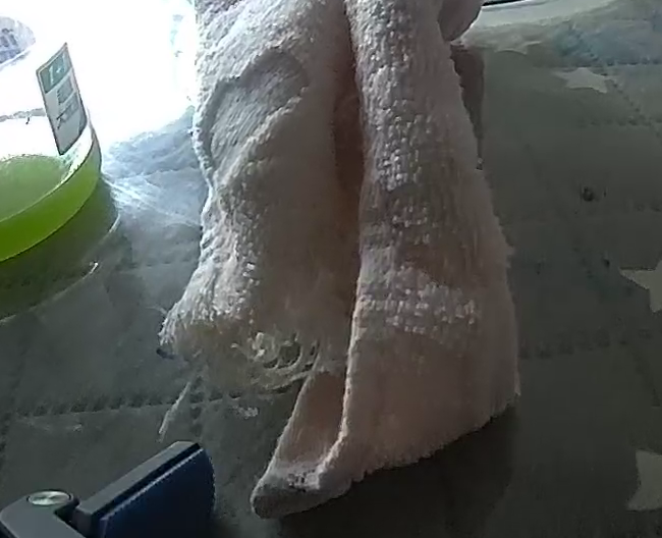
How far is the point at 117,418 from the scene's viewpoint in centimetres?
18.0

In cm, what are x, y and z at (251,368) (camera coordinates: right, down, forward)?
(-1.7, 2.0, 15.5)

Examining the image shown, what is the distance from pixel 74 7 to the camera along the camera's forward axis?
44.0cm

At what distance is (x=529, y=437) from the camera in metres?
0.161

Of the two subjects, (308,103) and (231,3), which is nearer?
(308,103)

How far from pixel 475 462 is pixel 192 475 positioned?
62 mm

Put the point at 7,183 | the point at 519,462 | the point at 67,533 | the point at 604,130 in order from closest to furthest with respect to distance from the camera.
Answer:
the point at 67,533, the point at 519,462, the point at 7,183, the point at 604,130

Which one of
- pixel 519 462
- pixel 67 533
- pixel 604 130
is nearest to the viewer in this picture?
pixel 67 533

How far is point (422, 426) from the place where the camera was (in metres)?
0.139

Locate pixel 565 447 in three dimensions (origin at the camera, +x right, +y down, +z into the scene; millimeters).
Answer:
(51, 40, 158)

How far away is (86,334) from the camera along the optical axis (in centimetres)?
20.4

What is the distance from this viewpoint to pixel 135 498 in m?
0.110

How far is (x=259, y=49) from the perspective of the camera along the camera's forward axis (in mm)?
183

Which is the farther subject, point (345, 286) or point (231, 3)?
point (231, 3)

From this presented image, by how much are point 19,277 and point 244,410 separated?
98 mm

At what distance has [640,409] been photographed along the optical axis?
163 mm

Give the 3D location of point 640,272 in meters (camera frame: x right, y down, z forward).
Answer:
(0.086, 0.001, 0.199)

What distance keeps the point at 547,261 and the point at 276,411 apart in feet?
0.288

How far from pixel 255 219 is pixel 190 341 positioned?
3.0 centimetres

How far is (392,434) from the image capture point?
0.448 feet

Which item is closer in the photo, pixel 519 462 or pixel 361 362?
pixel 361 362

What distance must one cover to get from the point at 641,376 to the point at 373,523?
0.243ft

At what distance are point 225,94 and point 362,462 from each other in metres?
0.104
